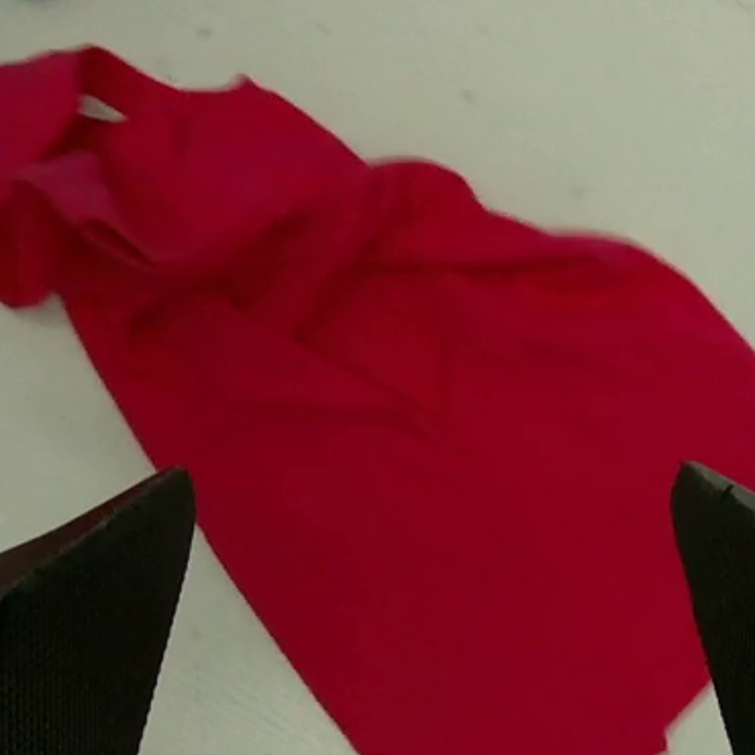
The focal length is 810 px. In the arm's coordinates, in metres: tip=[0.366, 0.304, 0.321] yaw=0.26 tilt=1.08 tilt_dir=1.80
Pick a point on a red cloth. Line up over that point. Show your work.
Red cloth: at (431, 405)
Going straight down, the gripper lands at: (406, 513)
Error right in the image ≈ 0.014 m
Error up in the image ≈ 0.059 m
Image right, in the arm's axes = (cos(yaw), sin(yaw)) = (cos(0.26), sin(0.26)) = (0.966, 0.257)
Image up, in the arm's axes = (-sin(yaw), cos(yaw)) = (-0.257, 0.966)
Move = error right * image right + error up * image up = 0.014 * (0.966, 0.257) + 0.059 * (-0.257, 0.966) = (-0.002, 0.061) m
Goal = tip + move = (0.366, 0.304) + (-0.002, 0.061) = (0.364, 0.365) m
Distance to move = sqrt((-0.002)^2 + 0.061^2) = 0.061 m
Lined up before the move (within 0.02 m)? 0.061 >= 0.02, so no
